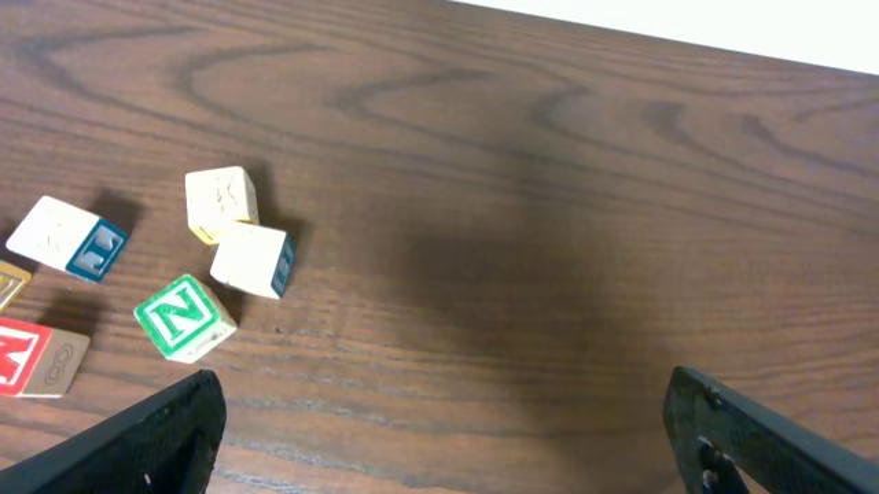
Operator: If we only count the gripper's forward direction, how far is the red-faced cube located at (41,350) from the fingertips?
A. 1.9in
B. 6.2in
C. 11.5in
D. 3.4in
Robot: D
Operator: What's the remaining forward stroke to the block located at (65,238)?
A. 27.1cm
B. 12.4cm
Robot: B
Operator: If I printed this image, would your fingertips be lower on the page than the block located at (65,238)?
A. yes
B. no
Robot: A
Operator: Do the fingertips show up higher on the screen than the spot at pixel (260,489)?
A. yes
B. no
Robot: A
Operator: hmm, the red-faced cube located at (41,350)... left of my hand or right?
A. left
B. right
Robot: A
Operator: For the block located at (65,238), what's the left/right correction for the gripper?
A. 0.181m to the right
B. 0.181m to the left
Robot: B
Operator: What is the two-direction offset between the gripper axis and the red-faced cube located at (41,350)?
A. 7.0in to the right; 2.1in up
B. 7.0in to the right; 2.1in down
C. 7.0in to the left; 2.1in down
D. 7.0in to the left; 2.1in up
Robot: C
